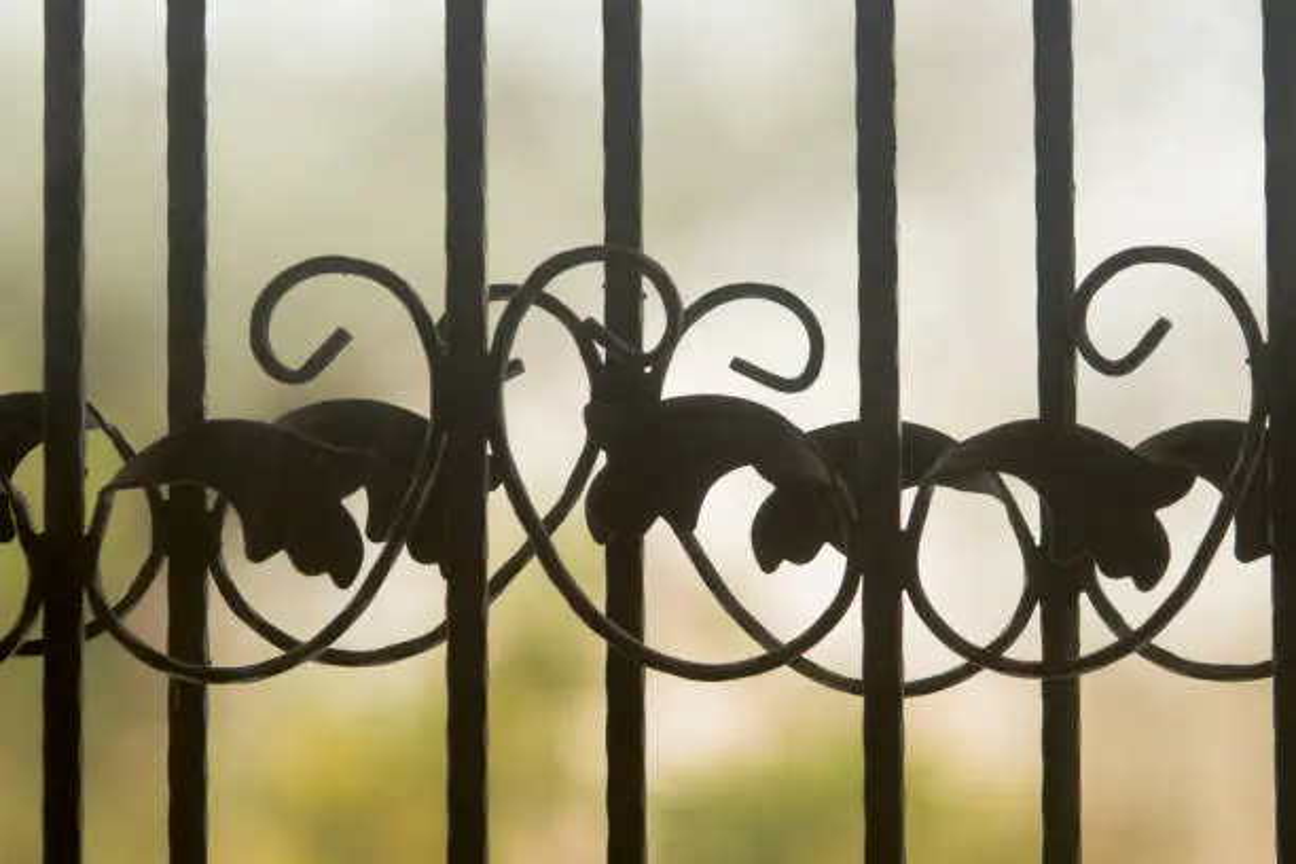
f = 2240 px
Could you tell me the width of the leaf-shaped iron ornament at (1083,492)?
1. 2.7 cm
2. 4.1 cm
-> 2
How far is the leaf-shaped iron ornament at (1083,492) from me, looking through this camera?
1. 71.2 cm
2. 123.6 cm
3. 41.1 cm
-> 1
